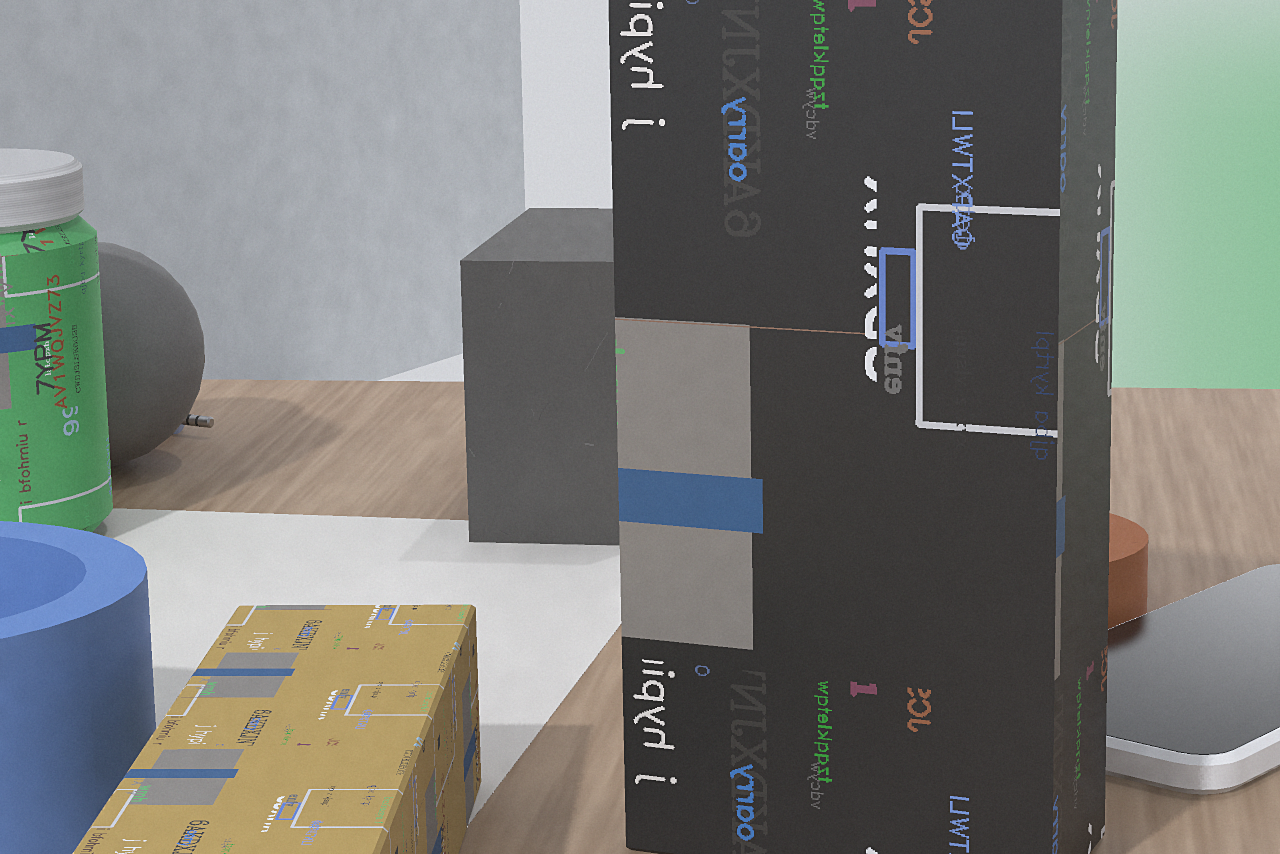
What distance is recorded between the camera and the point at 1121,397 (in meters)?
0.959

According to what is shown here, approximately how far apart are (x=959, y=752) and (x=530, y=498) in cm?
27.0

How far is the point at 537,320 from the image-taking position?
77.9cm

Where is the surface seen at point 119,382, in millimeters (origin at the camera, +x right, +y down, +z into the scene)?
(-148, -13, 856)

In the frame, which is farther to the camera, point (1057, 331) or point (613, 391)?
point (613, 391)

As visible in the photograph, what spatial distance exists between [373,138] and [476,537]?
15.920ft

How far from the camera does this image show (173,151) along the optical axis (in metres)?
5.090

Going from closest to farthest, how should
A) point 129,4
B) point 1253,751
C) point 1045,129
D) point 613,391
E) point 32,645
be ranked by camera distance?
point 1045,129, point 32,645, point 1253,751, point 613,391, point 129,4

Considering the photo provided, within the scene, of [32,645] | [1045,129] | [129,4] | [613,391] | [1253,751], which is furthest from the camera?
[129,4]

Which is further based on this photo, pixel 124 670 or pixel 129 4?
pixel 129 4

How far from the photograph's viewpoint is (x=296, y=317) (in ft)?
17.836

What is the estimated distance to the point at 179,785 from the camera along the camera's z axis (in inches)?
19.44

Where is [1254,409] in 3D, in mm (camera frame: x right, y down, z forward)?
(192, -5, 938)

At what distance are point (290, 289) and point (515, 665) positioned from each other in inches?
187.97

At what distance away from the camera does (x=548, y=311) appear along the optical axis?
0.778 meters

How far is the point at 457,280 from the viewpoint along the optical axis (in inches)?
231.62

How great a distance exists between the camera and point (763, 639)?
1.798 ft

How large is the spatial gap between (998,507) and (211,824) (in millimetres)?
148

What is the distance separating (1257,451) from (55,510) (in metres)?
0.348

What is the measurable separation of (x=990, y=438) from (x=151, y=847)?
0.161m

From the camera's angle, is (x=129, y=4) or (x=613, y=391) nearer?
(x=613, y=391)

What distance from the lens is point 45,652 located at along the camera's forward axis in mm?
551

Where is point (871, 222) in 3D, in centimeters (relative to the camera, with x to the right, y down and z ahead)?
(4.0, -3.6, 52.3)
